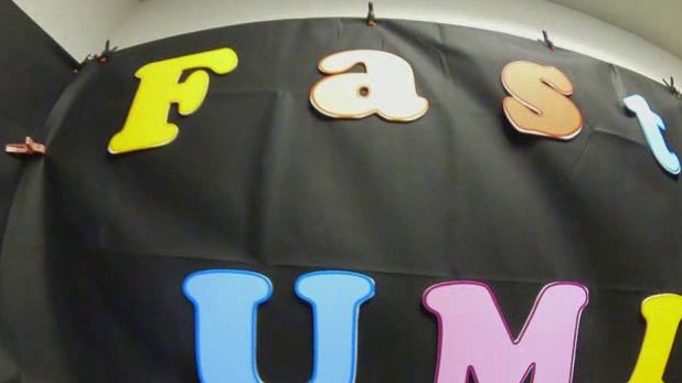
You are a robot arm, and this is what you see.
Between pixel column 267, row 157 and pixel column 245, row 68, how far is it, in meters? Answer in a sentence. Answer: Measured point to point, pixel column 245, row 68 and pixel column 267, row 157 are 0.273 meters apart.
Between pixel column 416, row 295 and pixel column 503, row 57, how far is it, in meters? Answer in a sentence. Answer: Measured point to point, pixel column 503, row 57 and pixel column 416, row 295 are 0.671 meters apart.
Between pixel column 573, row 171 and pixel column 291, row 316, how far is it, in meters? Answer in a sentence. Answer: Measured point to point, pixel column 291, row 316 and pixel column 573, row 171 are 0.623 meters apart.
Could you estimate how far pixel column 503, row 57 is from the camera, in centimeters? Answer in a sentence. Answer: Pixel column 503, row 57 appears at a camera distance of 74.6 centimeters.
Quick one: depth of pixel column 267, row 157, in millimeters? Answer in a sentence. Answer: Pixel column 267, row 157 is at a depth of 632 millimeters.
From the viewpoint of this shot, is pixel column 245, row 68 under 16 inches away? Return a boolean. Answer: False
